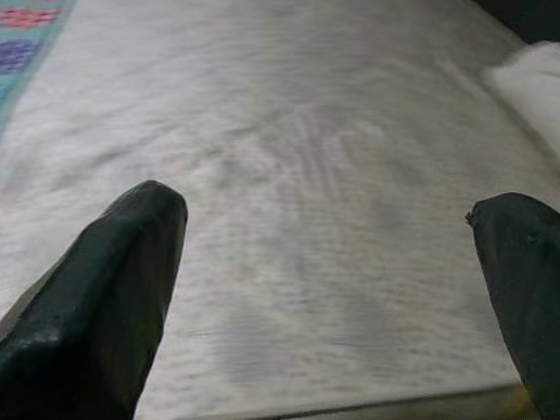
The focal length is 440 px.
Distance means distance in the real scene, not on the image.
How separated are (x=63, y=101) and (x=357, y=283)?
57.6 centimetres

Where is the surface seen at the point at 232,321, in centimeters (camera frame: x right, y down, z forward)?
(-5.1, 12.2, 49.5)

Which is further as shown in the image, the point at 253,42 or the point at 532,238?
the point at 253,42

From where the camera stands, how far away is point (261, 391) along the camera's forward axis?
44.5cm

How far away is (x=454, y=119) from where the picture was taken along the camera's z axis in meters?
0.880

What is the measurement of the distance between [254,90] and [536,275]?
820mm

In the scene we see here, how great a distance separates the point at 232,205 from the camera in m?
0.624

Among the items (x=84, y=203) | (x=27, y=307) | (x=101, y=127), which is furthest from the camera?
(x=101, y=127)

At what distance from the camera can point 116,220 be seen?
0.076 m

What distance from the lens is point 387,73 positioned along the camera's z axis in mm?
986

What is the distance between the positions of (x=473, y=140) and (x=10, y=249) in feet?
2.541

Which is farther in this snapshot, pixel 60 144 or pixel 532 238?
pixel 60 144

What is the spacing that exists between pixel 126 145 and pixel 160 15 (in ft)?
1.690

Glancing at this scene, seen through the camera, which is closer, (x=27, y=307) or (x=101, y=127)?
(x=27, y=307)

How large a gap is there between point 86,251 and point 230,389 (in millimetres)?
411

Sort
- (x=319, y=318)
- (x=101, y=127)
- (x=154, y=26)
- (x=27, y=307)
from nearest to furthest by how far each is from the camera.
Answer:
(x=27, y=307) → (x=319, y=318) → (x=101, y=127) → (x=154, y=26)

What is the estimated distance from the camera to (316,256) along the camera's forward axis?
0.575 metres

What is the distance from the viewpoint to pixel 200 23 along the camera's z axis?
41.10 inches

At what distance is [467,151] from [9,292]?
2.418ft

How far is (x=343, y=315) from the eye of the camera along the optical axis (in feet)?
1.694

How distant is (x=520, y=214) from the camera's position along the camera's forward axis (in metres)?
0.085

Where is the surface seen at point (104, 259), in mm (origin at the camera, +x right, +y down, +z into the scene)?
(-26, 7, 67)

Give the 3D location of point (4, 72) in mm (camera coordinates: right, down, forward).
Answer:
(-488, -245, 792)
